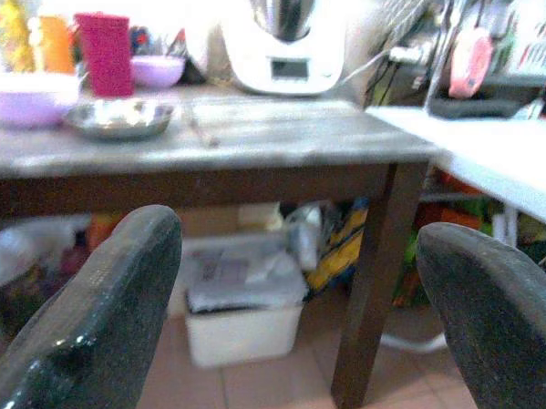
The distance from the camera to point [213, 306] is 88.1 cm.
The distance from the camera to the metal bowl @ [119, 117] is 55.5 cm.
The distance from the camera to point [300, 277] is 95.4 cm.
